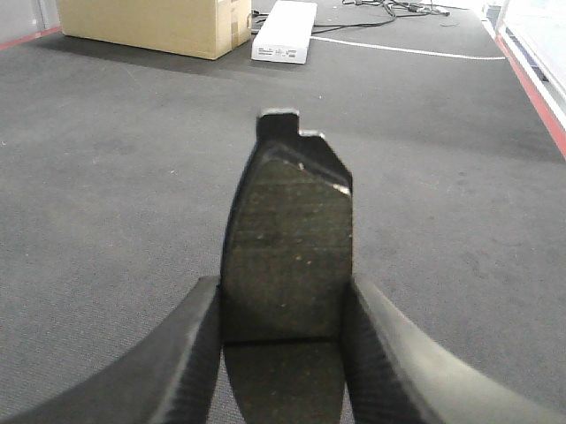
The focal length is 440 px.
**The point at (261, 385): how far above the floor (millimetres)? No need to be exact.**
217

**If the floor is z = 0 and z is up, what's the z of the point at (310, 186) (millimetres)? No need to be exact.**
275

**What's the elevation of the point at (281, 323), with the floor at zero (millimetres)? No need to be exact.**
238

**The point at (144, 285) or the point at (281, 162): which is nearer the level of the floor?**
point at (144, 285)

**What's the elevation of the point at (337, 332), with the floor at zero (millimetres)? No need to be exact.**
234

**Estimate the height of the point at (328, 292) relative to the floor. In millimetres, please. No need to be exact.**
247

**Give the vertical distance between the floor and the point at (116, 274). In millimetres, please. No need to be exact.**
0

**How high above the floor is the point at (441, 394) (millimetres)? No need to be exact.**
274

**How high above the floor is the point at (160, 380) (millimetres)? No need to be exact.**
269

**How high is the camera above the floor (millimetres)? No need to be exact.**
337

